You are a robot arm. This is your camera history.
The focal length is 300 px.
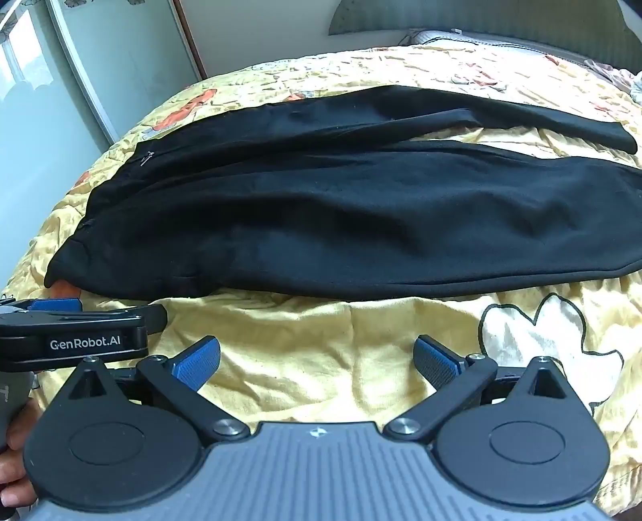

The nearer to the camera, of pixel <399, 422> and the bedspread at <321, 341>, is pixel <399, 422>.
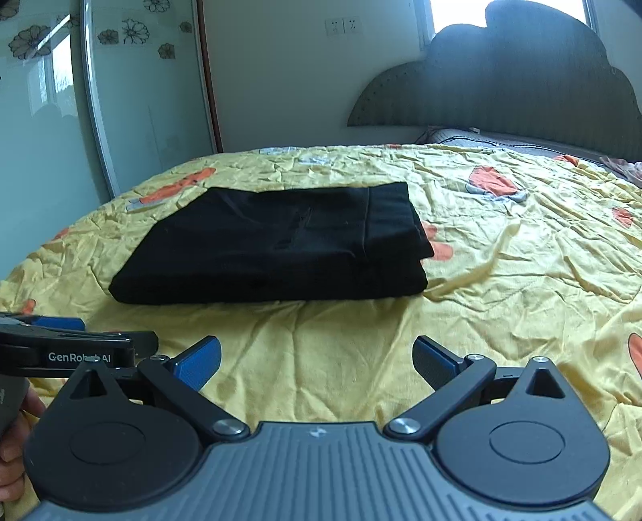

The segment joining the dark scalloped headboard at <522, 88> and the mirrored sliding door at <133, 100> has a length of 70 inches.
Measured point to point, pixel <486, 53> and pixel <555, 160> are 32 inches apart.
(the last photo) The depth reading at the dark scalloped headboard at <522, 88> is 40 inches.
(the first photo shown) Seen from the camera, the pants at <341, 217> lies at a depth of 8 inches.
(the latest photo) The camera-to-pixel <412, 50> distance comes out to 44 inches.
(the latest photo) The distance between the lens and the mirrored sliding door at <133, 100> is 36 inches.
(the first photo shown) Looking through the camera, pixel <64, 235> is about 12 inches away.
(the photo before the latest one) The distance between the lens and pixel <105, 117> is 31 inches.
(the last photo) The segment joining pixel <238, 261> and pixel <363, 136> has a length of 54 inches.
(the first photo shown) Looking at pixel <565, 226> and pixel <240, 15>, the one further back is pixel <240, 15>.
